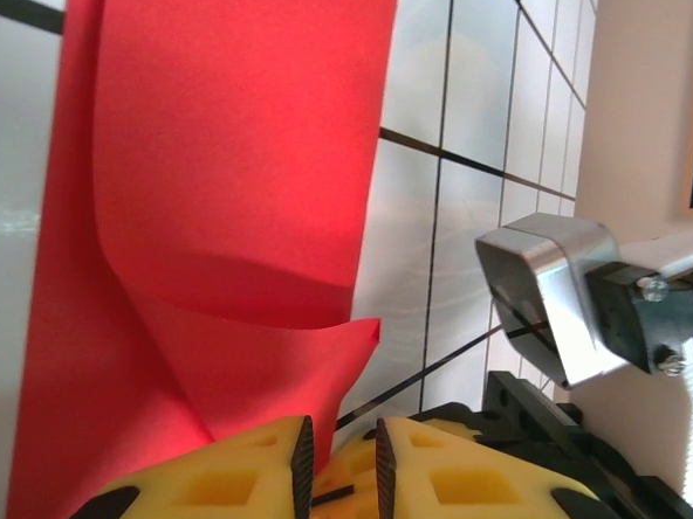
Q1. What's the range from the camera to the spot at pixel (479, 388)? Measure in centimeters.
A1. Approximately 29.2 centimetres.

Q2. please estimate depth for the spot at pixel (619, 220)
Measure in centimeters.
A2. Approximately 55.4 centimetres.

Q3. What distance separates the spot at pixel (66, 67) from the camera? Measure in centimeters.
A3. Approximately 7.6 centimetres.

